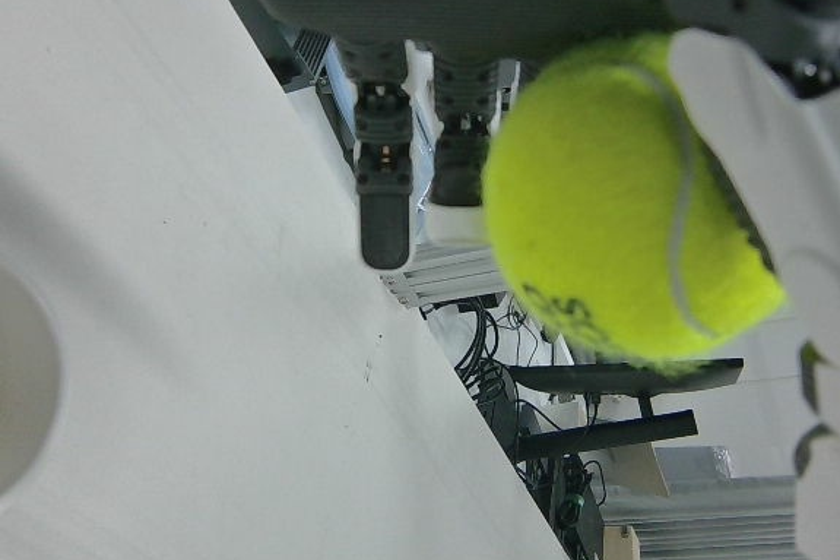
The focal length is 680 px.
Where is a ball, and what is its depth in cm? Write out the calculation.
Position in the image: (621, 247)
Opposite edges: (546, 69), (676, 357)
Size in the image = sqrt((676 - 546)^2 + (357 - 69)^2) = 316 px
Physical size: about 5.2 cm
Distance = focal length * physical size / size in the image = 680 * 5.2 / 316 = 11.2 cm
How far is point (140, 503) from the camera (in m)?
0.374
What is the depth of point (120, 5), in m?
0.427
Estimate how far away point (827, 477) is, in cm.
10.1
